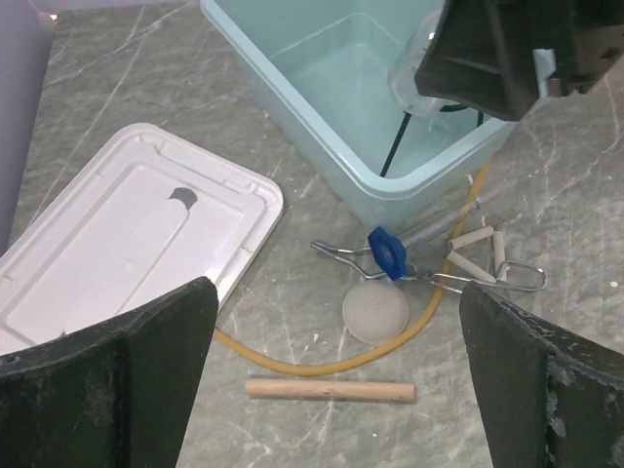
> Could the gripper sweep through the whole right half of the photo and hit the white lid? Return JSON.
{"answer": "no"}
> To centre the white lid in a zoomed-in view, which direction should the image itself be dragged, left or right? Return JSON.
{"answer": "right"}
